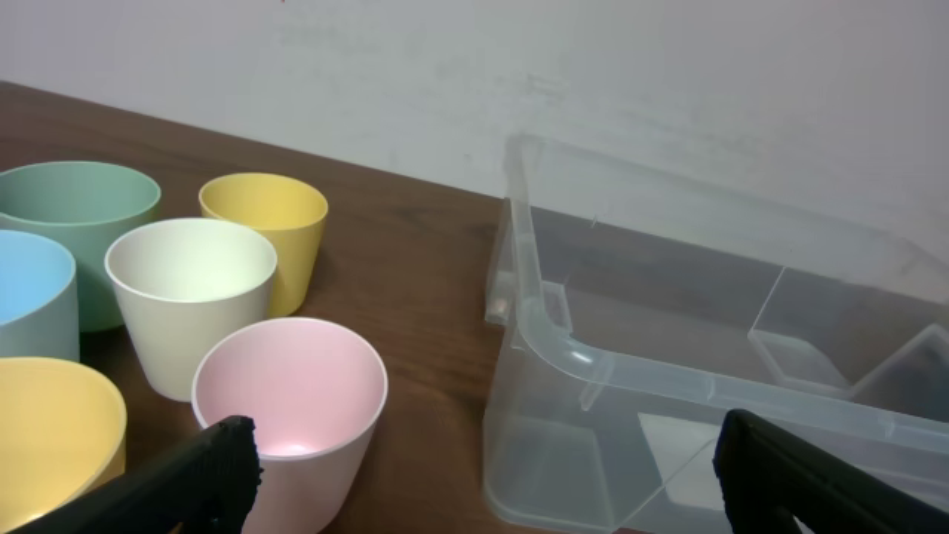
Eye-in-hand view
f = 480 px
> In a selfie-style mirrored version of this photo, is the blue bowl at (37, 264) on the right side?
yes
> Trimming one side off the image so that the blue bowl at (37, 264) stays in, which side goes, the right or left?
right
